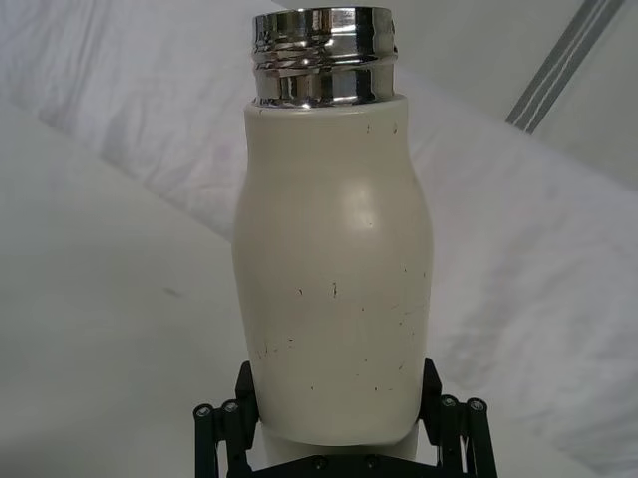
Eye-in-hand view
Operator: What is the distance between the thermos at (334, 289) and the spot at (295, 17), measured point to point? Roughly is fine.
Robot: 65 millimetres
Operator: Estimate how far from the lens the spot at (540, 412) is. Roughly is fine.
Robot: 555 millimetres
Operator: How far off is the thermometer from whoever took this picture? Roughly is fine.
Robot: Not in frame
